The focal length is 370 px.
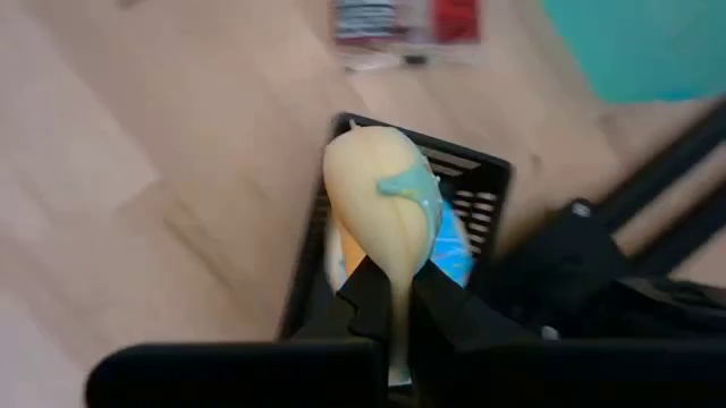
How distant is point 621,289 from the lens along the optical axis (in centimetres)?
17.9

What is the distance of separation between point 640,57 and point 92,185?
1.176 feet

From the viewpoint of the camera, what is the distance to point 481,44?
10.57 inches

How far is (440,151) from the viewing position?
22.0 cm

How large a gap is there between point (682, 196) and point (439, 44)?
230 millimetres

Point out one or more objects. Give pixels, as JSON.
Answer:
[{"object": "black mesh basket", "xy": [482, 180]}]

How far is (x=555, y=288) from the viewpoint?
221 mm

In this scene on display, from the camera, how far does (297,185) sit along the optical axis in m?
0.26

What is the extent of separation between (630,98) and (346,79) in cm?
19.9

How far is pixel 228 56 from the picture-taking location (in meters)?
0.25

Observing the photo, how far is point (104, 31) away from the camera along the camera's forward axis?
23.5 centimetres

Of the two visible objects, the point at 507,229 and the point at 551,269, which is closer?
the point at 551,269

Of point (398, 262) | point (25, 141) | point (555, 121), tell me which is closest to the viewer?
point (398, 262)

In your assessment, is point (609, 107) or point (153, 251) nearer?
point (153, 251)

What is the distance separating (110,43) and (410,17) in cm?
19.7

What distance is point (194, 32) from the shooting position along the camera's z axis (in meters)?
0.24

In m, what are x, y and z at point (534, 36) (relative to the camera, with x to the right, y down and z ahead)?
(0.131, -0.124, 0.277)

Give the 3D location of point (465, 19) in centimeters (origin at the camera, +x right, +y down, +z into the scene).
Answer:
(7.4, -12.8, 25.9)
